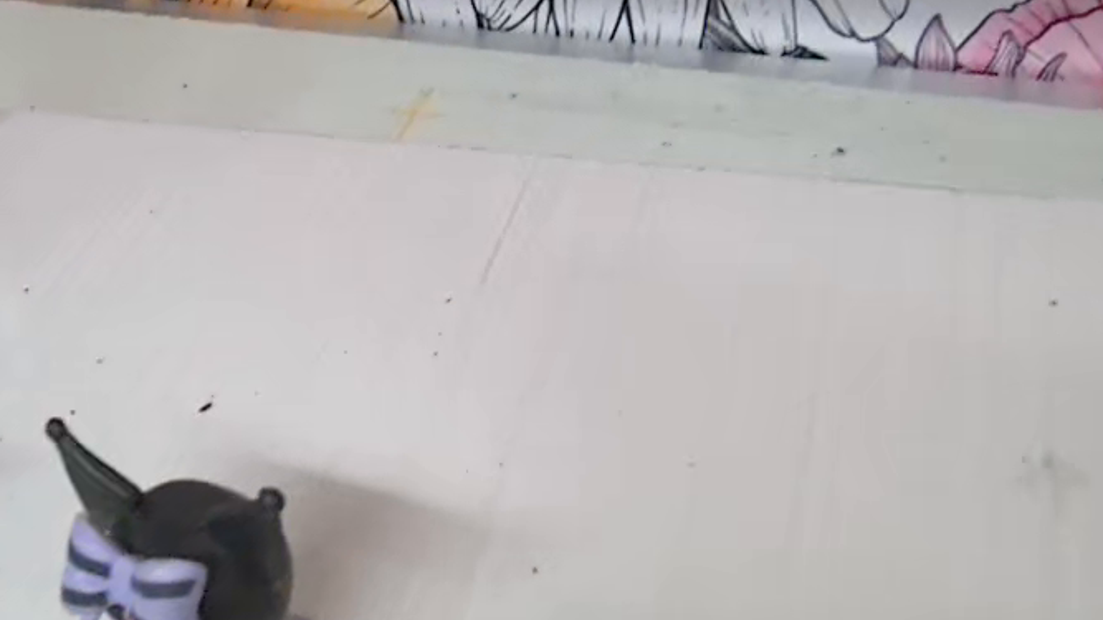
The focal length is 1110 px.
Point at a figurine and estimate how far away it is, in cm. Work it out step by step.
Position in the image: (181, 567)
Edge pixels: (63, 603), (289, 564)
Size in the image = sqrt((289 - 63)^2 + (603 - 564)^2) = 229 px
Physical size ≈ 3.9 cm
Distance from the camera = focal length * physical size / size in the image = 1110 * 3.9 / 229 = 18.9 cm
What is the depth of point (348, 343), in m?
0.293
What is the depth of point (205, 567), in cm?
18.9
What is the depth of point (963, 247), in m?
0.281
